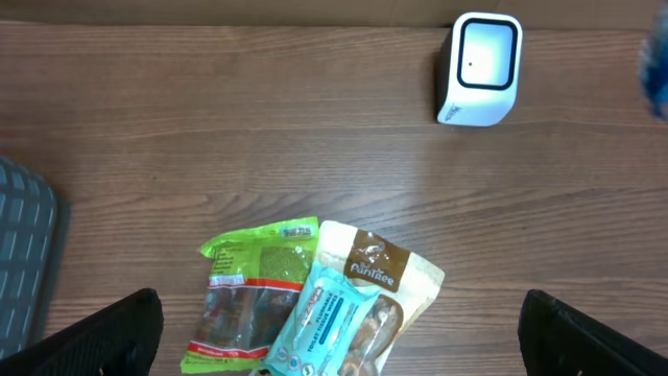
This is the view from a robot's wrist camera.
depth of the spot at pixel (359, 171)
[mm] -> 456 millimeters
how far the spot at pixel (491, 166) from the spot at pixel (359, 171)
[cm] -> 18.4 centimeters
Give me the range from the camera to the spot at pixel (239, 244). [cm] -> 38.3 centimeters
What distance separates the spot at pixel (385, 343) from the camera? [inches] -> 14.9 inches
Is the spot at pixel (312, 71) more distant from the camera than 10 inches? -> yes
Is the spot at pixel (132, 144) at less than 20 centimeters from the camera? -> no
